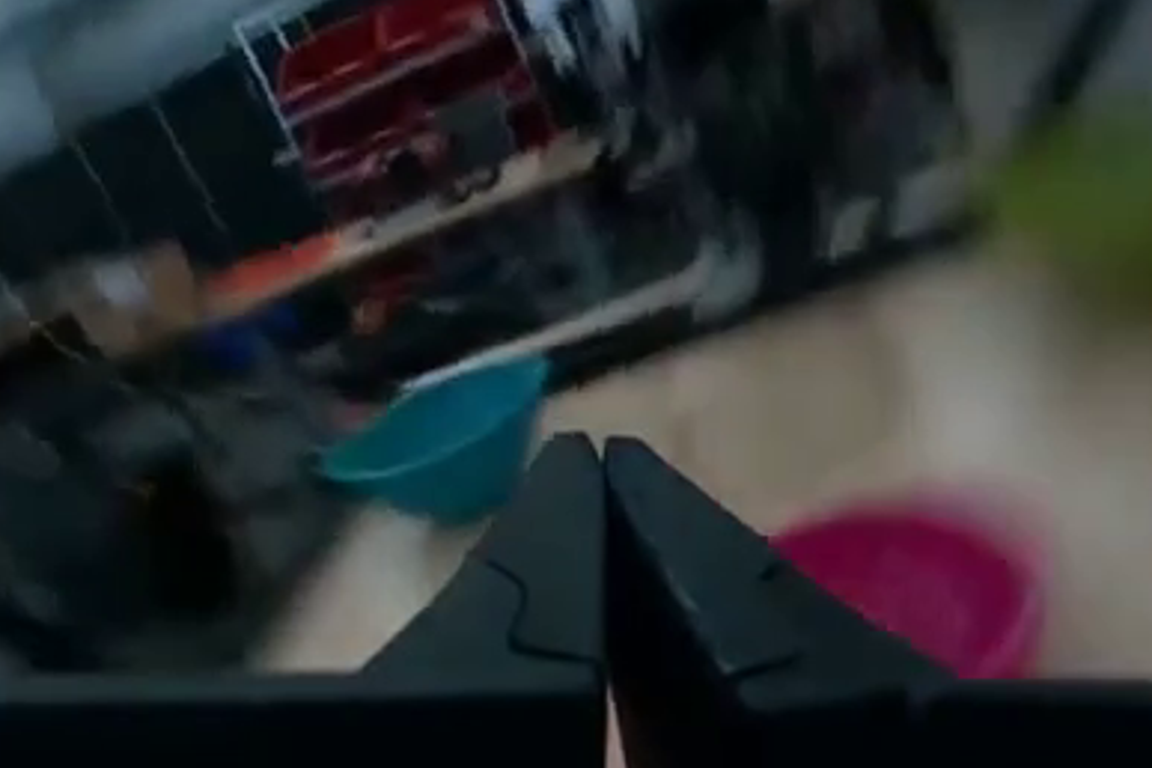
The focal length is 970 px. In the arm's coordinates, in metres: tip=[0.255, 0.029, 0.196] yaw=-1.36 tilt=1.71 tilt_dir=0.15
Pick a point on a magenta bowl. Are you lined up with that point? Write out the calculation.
Magenta bowl: at (918, 578)
Where the gripper would land if lowered straight down: below the picture
Offset right in the picture ≈ 0.072 m
Offset up in the picture ≈ 0.224 m
Picture right, in the arm's axes = (cos(yaw), sin(yaw)) = (cos(-1.36), sin(-1.36)) = (0.209, -0.978)
Picture up, in the arm's axes = (-sin(yaw), cos(yaw)) = (0.978, 0.209)
Move = offset right × picture right + offset up × picture up = 0.072 × (0.209, -0.978) + 0.224 × (0.978, 0.209) = (0.234, -0.024) m
Goal = tip + move = (0.255, 0.029) + (0.234, -0.024) = (0.489, 0.005) m
Distance to move = √(0.234² + (-0.024)²) = 0.235 m
Lined up (within 0.02 m)? 0.235 ≥ 0.02, so no
